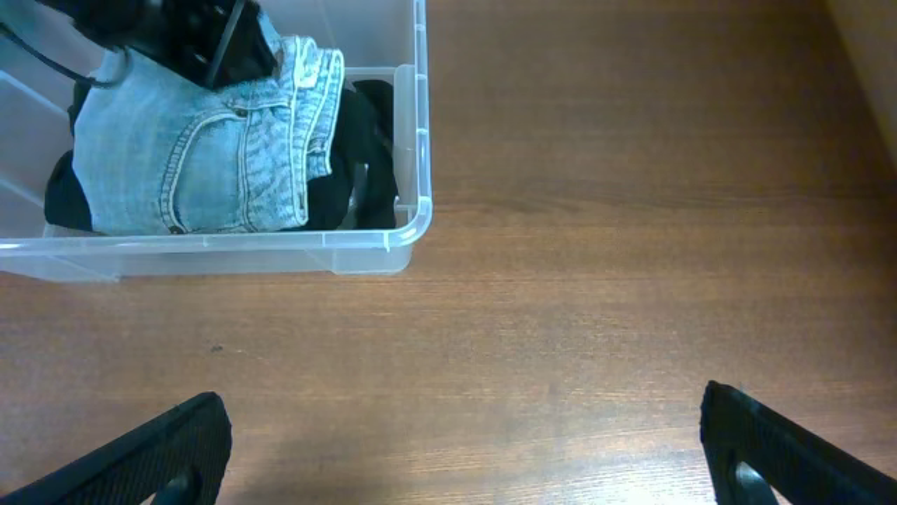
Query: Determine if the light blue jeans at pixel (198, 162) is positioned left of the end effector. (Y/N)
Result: Y
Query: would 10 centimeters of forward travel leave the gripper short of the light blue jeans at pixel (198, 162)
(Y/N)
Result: Y
